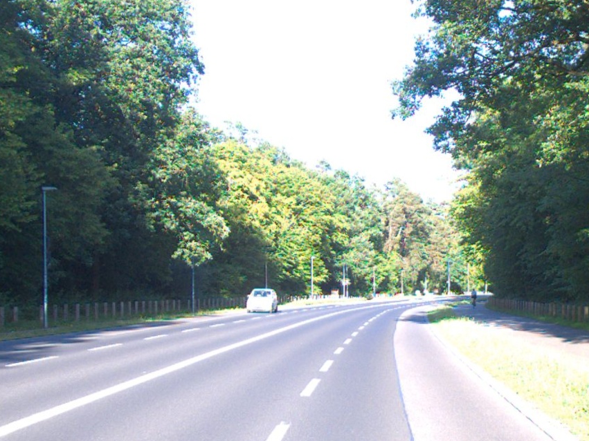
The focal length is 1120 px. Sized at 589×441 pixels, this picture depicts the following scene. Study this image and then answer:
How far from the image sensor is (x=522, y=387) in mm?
17073

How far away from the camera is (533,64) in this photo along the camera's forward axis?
4005cm

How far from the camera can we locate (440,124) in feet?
126

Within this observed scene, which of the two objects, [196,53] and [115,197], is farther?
[196,53]

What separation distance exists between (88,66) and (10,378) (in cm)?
4142

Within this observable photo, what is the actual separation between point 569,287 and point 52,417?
1786 inches

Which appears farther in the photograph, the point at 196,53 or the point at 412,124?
the point at 196,53

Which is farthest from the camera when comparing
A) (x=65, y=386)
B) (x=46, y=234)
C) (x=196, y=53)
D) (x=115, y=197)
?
(x=196, y=53)

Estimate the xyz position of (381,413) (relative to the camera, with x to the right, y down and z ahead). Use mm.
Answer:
(1074, 2261, 13635)

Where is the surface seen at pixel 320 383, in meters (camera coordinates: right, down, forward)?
(0.42, 2.49, 17.76)

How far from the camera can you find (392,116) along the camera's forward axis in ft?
121

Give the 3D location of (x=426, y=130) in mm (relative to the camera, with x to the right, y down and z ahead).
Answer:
(4565, -2943, 38589)

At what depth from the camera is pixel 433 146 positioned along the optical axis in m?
39.4

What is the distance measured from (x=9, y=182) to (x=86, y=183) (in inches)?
487

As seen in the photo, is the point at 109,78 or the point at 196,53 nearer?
the point at 109,78

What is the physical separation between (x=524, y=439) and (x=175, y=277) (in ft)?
201

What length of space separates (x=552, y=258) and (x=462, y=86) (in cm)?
2709

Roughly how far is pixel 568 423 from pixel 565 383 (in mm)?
4486

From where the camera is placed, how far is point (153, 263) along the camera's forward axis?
71655 mm

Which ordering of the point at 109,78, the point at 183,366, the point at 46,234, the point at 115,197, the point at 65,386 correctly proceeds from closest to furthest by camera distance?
the point at 65,386
the point at 183,366
the point at 46,234
the point at 109,78
the point at 115,197

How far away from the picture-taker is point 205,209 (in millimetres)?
65965

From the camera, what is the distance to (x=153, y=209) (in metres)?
69.0

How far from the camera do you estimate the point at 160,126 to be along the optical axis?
2530 inches
